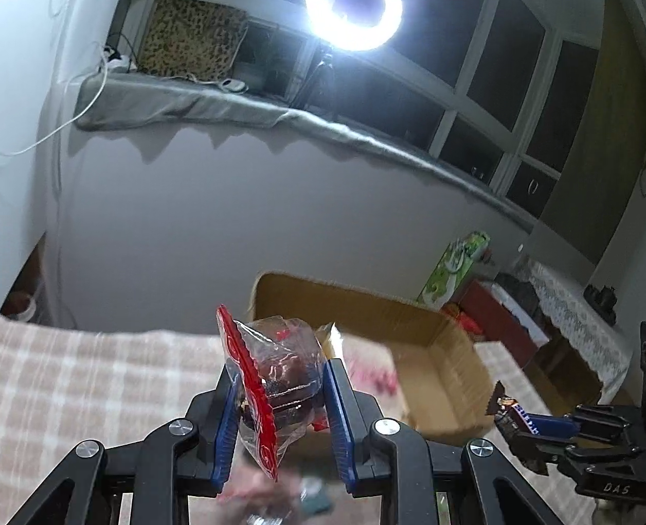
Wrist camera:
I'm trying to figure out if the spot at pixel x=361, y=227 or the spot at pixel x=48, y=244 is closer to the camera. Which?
The spot at pixel x=48, y=244.
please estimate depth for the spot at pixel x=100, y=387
0.193 m.
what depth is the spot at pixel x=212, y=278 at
0.722 m.
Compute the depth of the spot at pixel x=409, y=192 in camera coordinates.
0.804 m.
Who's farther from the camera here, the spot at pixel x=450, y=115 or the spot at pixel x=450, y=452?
The spot at pixel x=450, y=115.
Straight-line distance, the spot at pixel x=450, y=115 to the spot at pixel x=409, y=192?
1.130 m.
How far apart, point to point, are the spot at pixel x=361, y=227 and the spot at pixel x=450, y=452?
0.753 m.
